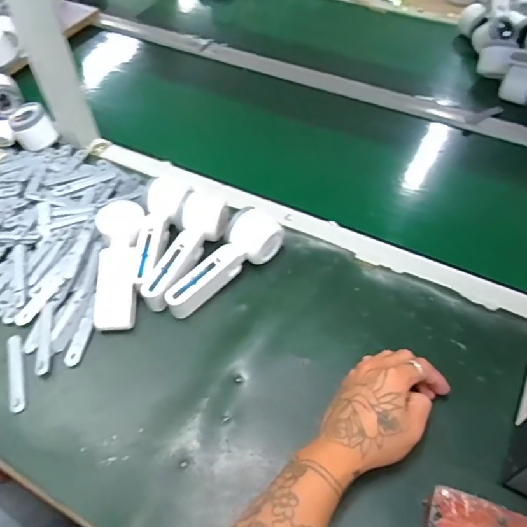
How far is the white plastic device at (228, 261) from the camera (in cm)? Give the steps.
Edge pixels: (269, 215), (177, 319)
Actual span ≈ 17.1 cm
Span in pixels = √((269 - 177)² + (319 - 215)²) = 139 px
Focal length ≈ 490 px
Depth = focal length · actual span / span in pixels = 490 · 17.1 / 139 = 60.3 cm
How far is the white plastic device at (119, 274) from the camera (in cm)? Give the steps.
Edge pixels: (120, 200), (118, 330)
Actual span ≈ 16.0 cm
Span in pixels = √((120 - 118)² + (330 - 200)²) = 130 px
Depth = focal length · actual span / span in pixels = 490 · 16.0 / 130 = 60.3 cm
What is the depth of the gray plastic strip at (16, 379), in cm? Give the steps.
Edge pixels: (14, 335), (18, 413)
Actual span ≈ 8.5 cm
Span in pixels = √((18 - 14)² + (413 - 335)²) = 78 px
Depth = focal length · actual span / span in pixels = 490 · 8.5 / 78 = 53.4 cm
